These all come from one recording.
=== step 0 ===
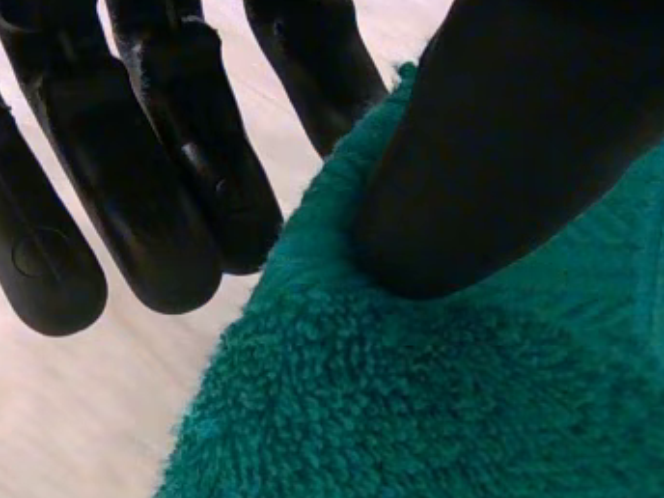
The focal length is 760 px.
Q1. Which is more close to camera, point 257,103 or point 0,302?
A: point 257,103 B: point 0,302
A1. B

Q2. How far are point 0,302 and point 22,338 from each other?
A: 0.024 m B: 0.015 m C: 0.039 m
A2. C

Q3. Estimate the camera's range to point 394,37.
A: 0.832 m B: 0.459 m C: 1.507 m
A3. A

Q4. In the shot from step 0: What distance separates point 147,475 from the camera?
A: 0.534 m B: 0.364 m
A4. A

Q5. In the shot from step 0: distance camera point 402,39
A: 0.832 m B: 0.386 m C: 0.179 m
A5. A

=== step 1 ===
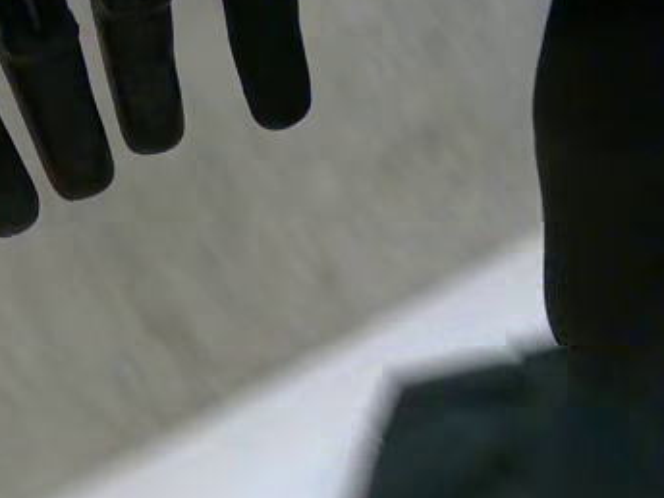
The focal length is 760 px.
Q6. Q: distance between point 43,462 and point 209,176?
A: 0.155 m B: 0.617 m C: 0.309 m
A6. C

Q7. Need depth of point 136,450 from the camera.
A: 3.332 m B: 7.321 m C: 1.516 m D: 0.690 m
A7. D

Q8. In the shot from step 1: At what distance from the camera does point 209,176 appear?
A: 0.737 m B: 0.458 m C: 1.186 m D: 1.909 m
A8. A

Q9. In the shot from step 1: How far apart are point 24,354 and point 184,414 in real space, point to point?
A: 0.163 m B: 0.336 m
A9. A

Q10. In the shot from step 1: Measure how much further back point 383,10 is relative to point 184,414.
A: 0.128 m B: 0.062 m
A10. A

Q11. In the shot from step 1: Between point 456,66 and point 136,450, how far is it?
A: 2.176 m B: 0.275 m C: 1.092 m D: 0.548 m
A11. D

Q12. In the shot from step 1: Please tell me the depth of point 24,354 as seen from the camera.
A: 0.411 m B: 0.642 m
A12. B

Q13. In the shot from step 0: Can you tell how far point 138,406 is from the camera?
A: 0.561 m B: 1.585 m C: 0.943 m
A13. A

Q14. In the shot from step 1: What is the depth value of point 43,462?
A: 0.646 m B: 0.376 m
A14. A

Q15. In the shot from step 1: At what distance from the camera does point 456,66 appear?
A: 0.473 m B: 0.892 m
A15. B

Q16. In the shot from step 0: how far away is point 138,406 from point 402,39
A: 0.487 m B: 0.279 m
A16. A

